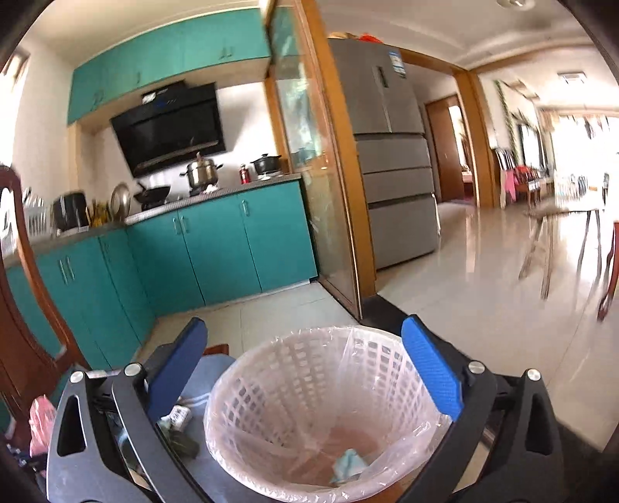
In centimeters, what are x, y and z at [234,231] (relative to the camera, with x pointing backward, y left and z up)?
(-149.4, 46.7, 13.0)

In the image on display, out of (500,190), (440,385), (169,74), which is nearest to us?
(440,385)

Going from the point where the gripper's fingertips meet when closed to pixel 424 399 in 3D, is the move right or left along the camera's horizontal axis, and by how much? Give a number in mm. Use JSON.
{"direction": "right", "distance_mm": 133}

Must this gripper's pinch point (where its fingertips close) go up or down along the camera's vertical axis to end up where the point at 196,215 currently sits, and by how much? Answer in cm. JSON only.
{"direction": "up", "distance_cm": 26.5}

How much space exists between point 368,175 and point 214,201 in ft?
3.344

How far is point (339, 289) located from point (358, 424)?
3.458ft

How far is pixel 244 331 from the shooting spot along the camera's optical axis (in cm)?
126.2

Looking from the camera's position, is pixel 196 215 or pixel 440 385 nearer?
pixel 440 385

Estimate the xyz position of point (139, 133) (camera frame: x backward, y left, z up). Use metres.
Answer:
(-1.354, 1.306, 0.921)

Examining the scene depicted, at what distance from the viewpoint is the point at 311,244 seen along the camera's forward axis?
166.0 cm

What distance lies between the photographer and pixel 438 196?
3.685 meters

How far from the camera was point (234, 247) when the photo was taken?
151.5 centimetres

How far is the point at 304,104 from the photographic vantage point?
3.747ft

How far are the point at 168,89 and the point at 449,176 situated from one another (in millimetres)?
4377

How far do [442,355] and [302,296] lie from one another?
1522mm

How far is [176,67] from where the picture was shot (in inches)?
45.87

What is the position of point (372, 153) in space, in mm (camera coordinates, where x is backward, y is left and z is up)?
(-1473, -447, 665)

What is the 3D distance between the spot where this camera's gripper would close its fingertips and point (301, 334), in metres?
0.248

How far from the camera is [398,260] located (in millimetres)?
1704

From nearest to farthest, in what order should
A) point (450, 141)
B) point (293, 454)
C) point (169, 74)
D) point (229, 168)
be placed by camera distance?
1. point (293, 454)
2. point (169, 74)
3. point (229, 168)
4. point (450, 141)

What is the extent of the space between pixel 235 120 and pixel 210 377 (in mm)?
2037

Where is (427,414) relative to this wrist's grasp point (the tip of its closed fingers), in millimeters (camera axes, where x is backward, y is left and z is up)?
(-56, -128, -138)

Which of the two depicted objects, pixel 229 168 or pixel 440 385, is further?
pixel 229 168

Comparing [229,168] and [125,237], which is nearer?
[125,237]

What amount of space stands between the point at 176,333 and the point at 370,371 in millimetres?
1361

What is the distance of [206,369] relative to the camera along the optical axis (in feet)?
1.168

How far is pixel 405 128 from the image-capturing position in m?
1.496
